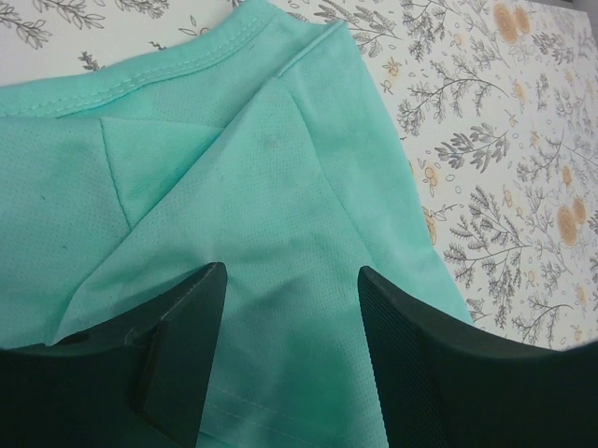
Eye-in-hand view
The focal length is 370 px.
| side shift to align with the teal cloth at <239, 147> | 2 centimetres to the left |
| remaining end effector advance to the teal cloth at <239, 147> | 5 centimetres |
